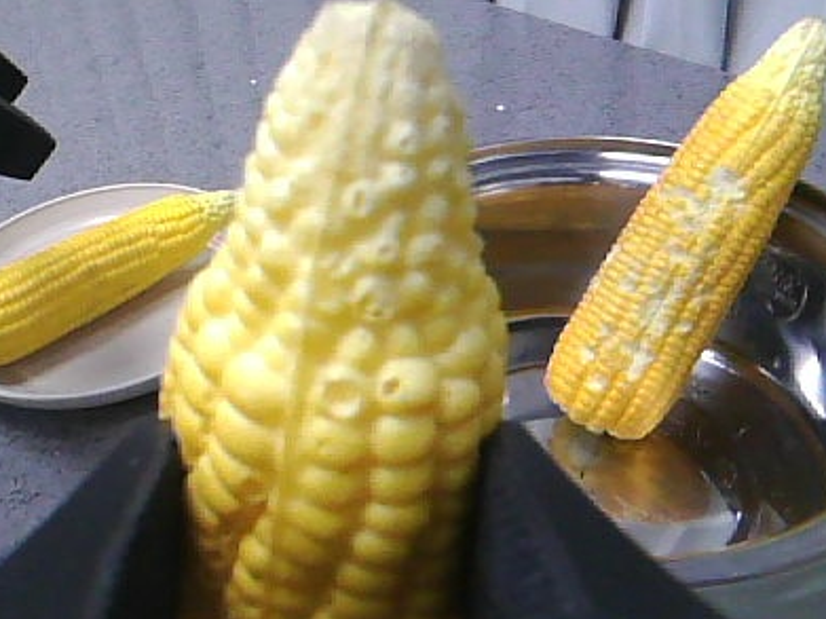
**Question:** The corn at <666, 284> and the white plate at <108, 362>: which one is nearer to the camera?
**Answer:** The corn is closer.

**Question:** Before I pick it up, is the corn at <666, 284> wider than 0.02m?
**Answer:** Yes.

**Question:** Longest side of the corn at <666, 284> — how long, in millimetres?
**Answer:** About 177mm.

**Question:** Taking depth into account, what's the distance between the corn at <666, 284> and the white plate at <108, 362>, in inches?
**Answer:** Estimated: 12.2in.

